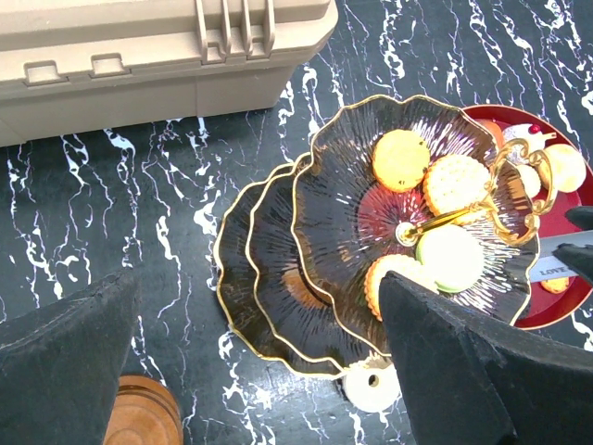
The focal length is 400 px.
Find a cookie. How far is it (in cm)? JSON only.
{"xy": [400, 153], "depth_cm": 26.6}
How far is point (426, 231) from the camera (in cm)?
26.5
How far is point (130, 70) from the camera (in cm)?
32.1
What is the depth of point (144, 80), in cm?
34.0
